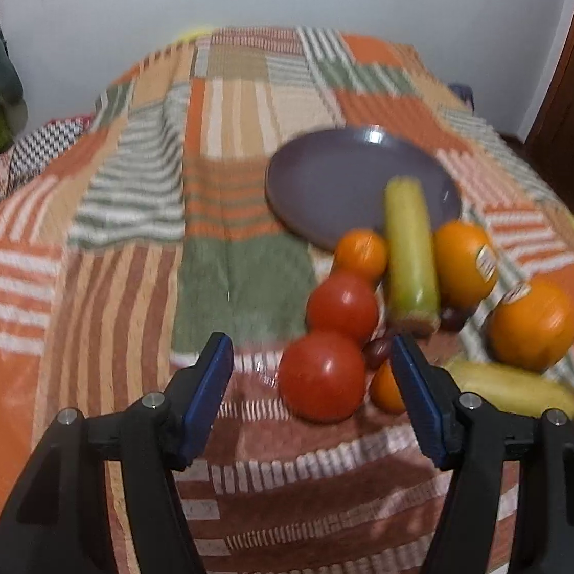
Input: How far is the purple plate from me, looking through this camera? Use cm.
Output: approximately 31.2 centimetres
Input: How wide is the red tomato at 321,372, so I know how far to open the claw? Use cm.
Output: approximately 4.5 centimetres
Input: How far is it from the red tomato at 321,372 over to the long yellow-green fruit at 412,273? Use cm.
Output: approximately 9.1 centimetres
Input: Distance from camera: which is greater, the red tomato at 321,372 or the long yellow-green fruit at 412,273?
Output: the long yellow-green fruit
